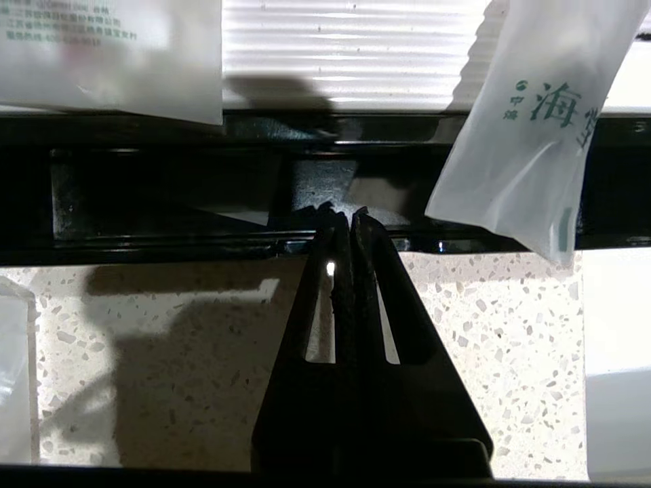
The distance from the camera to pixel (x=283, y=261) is 7 inches.
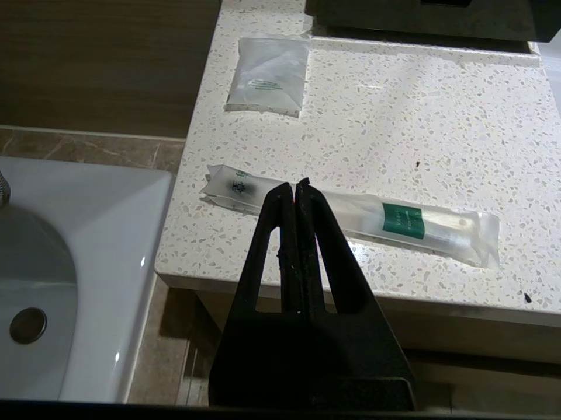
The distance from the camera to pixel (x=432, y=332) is 13 inches.
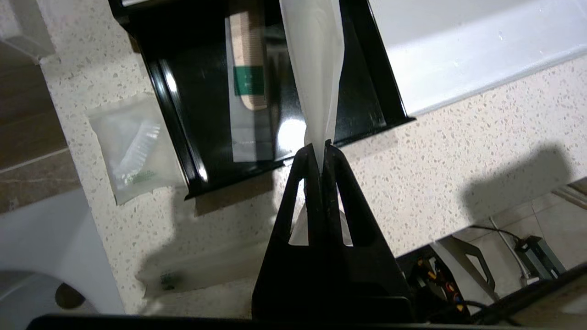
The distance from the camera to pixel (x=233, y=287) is 11 inches.
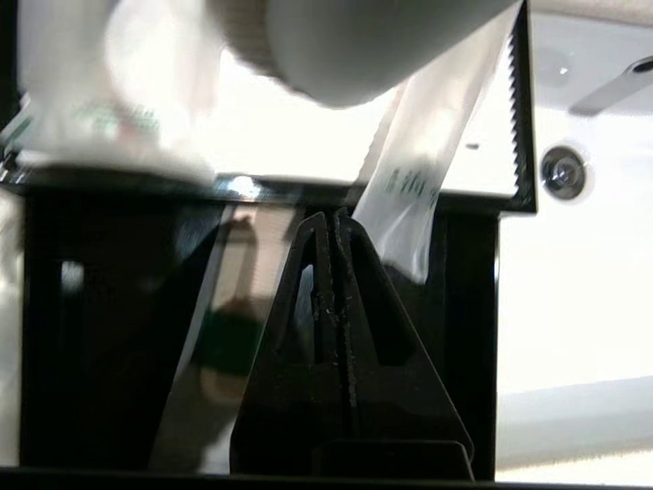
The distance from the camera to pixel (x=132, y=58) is 6 inches.
